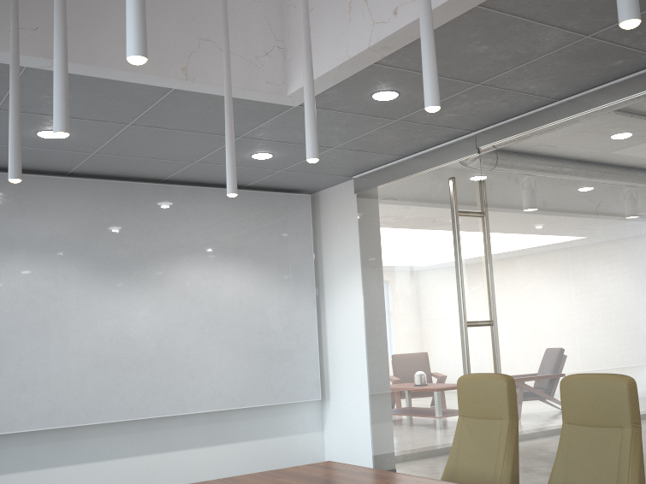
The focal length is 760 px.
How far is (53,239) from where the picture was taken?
298 inches

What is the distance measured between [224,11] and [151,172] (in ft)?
10.3

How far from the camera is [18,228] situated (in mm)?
7407

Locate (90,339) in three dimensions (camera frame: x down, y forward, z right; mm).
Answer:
(968, 7628, -2317)

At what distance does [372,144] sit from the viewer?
7.30 meters

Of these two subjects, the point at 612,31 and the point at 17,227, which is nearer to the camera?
the point at 612,31

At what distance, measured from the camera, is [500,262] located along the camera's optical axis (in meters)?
6.76

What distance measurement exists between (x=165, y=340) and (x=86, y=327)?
32.7 inches

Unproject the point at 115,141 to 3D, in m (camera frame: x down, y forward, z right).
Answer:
(-0.89, 6.74, -1.82)

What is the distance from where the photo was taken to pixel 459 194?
723cm

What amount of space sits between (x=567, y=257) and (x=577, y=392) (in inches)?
96.5

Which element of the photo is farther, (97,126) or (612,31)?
(97,126)

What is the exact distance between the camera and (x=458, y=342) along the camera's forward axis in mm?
7190

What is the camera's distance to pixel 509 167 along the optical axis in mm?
6696

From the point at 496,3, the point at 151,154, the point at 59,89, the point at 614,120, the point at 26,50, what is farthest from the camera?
the point at 151,154

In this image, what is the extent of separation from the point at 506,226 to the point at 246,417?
382 centimetres

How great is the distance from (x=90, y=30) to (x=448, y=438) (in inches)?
190

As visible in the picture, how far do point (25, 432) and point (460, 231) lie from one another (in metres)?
4.61

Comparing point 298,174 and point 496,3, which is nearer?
point 496,3

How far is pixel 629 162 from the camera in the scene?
567 cm

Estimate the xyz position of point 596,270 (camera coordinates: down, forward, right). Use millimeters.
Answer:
(225, 5890, 2147)

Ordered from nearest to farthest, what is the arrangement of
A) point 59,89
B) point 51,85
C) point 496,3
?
point 59,89 < point 496,3 < point 51,85

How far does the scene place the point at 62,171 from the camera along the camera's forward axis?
25.3 feet
